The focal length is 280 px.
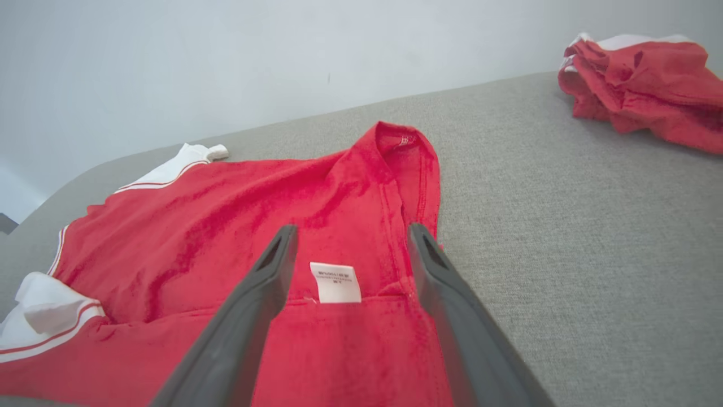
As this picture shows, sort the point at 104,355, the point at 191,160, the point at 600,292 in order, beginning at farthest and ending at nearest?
1. the point at 191,160
2. the point at 104,355
3. the point at 600,292

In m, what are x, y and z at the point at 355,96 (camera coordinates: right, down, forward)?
(-0.014, -0.272, 0.590)

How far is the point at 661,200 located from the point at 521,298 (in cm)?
13.5

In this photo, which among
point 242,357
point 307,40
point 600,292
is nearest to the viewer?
point 242,357

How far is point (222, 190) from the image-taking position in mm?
300

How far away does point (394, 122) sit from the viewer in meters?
0.347

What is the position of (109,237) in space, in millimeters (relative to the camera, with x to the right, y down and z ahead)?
(-270, 14, 288)

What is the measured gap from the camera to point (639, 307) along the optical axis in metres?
0.149

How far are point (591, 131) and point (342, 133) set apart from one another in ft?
0.851

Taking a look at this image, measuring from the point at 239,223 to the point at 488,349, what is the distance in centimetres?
23.2

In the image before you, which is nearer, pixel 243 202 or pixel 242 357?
pixel 242 357

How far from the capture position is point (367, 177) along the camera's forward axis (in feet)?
0.803

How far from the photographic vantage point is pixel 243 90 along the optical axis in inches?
23.73

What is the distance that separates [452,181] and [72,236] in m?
0.421

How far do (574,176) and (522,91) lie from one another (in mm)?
175

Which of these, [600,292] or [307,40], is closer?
[600,292]

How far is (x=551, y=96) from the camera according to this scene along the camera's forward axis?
12.46 inches

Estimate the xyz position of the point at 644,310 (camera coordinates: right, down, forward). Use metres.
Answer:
(0.158, 0.048, 0.148)

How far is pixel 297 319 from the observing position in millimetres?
172

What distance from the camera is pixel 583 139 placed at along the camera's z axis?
248 millimetres

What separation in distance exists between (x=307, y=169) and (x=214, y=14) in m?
0.477

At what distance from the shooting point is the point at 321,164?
264 millimetres

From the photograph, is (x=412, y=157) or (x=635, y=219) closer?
(x=635, y=219)
